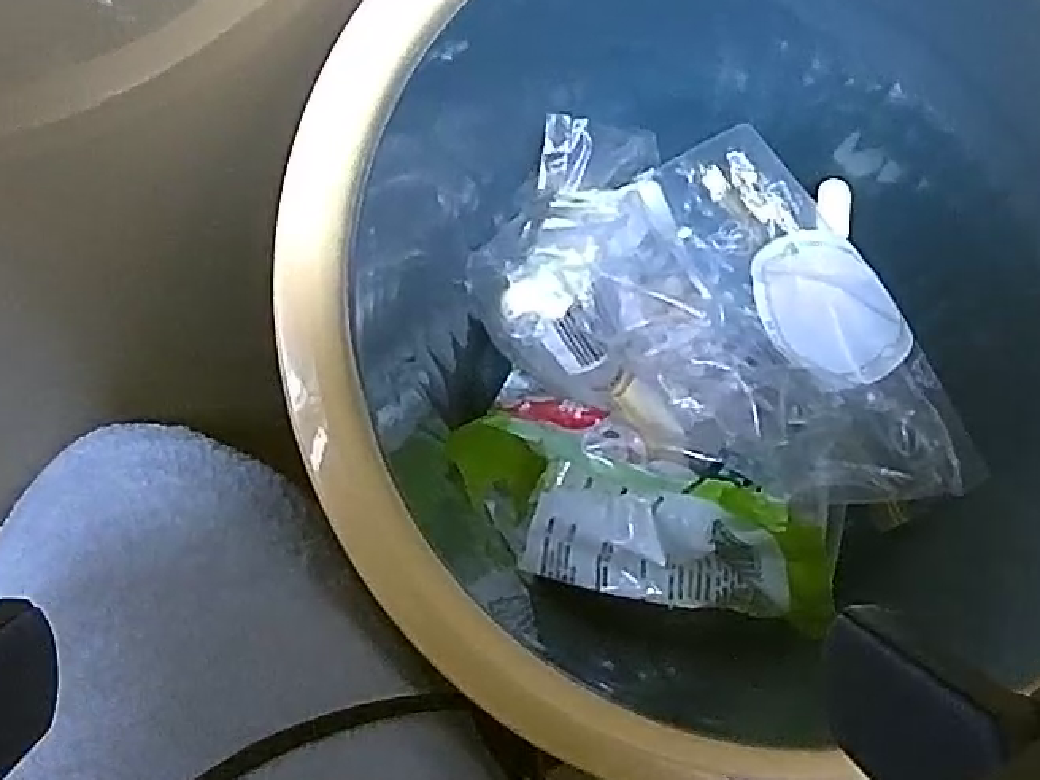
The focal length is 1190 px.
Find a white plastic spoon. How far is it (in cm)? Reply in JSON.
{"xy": [823, 285], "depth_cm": 45.7}
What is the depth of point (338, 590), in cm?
30.3
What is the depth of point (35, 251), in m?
0.262
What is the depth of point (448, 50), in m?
0.337
